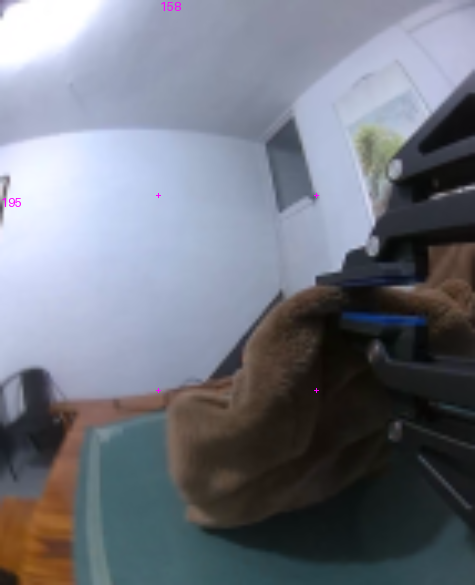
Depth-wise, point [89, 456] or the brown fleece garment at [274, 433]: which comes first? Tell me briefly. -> The brown fleece garment at [274, 433].
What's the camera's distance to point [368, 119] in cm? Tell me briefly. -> 140 centimeters.
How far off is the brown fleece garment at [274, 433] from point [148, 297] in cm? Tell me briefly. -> 203 centimeters or so.
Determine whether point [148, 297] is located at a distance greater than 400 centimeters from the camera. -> No
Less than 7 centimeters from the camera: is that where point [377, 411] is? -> No
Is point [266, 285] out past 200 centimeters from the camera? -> Yes
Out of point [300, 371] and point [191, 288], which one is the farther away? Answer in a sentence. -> Point [191, 288] sits farther back.
